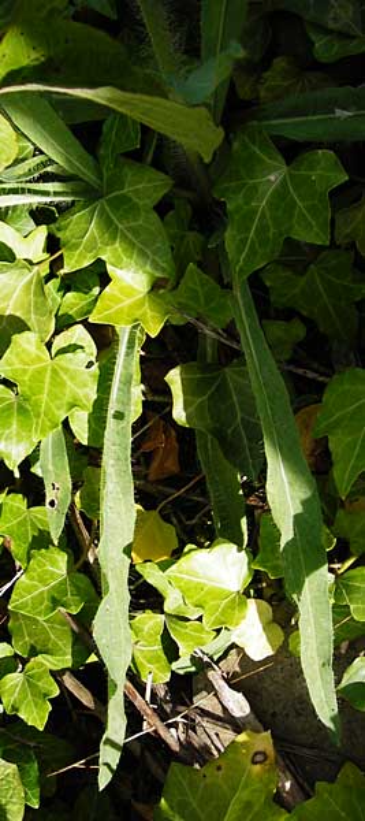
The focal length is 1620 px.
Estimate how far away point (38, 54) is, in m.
0.541
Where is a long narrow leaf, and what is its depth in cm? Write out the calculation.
Position in the image: (115, 548)
Endpoints: (103, 786), (123, 330)
Size in pixels = √((123 - 103)² + (786 - 330)²) = 456 px
Physical size ≈ 17.0 cm
Depth = focal length × physical size / size in pixels = 1620 × 17.0 / 456 = 60.4 cm
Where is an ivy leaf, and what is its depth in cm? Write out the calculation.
Position in the image: (274, 199)
Endpoints: (237, 275), (312, 151)
Size in pixels = √((312 - 237)² + (275 - 151)²) = 145 px
Physical size ≈ 5.2 cm
Depth = focal length × physical size / size in pixels = 1620 × 5.2 / 145 = 58.1 cm
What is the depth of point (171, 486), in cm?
67.9
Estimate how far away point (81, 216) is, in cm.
60.8
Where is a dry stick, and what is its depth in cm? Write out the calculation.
Position in the image: (127, 688)
Endpoints: (60, 608), (179, 750)
Size in pixels = √((179 - 60)² + (750 - 608)²) = 185 px
Physical size ≈ 7.8 cm
Depth = focal length × physical size / size in pixels = 1620 × 7.8 / 185 = 68.3 cm
